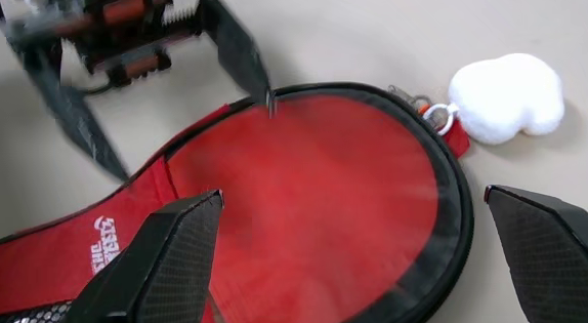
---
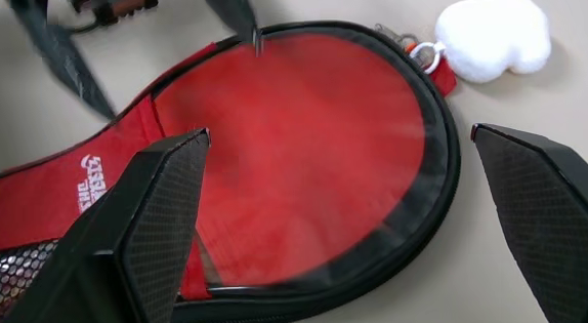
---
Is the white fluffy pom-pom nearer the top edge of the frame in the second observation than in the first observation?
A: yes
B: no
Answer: A: yes
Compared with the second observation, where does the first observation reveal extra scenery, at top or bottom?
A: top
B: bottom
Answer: A: top
